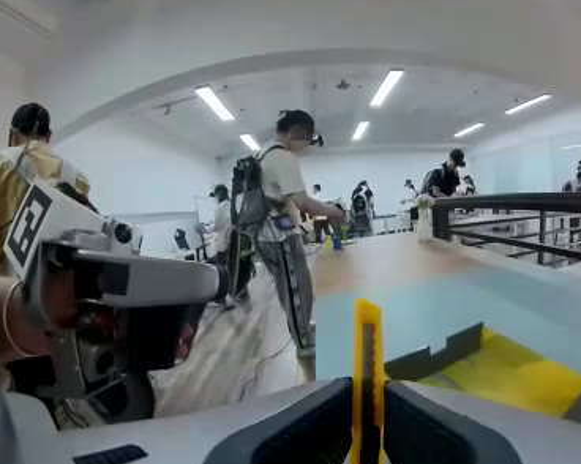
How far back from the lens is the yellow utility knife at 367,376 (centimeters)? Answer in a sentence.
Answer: The yellow utility knife at 367,376 lies at roughly 9.0 centimeters from the camera.
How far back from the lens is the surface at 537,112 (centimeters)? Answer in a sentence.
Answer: The surface at 537,112 lies at roughly 277.2 centimeters from the camera.
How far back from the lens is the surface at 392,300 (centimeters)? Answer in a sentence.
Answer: The surface at 392,300 lies at roughly 55.5 centimeters from the camera.
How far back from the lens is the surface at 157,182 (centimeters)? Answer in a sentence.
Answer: The surface at 157,182 lies at roughly 412.7 centimeters from the camera.
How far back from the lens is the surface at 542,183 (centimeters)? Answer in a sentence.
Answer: The surface at 542,183 lies at roughly 292.4 centimeters from the camera.
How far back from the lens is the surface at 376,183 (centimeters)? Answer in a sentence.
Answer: The surface at 376,183 lies at roughly 486.9 centimeters from the camera.
